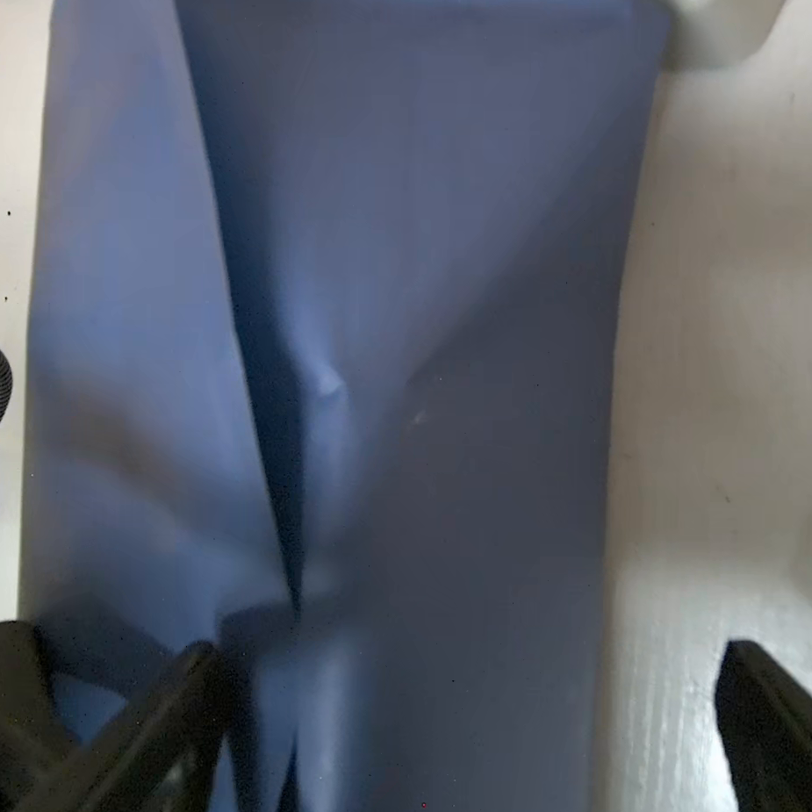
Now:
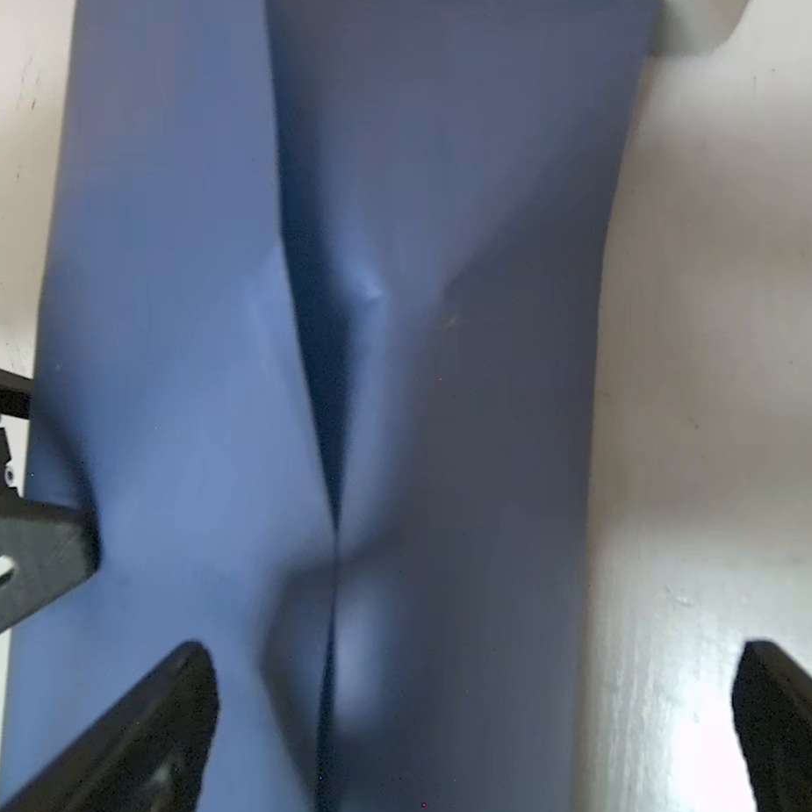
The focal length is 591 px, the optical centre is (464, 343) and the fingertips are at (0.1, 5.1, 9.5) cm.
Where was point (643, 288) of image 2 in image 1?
[666, 336]
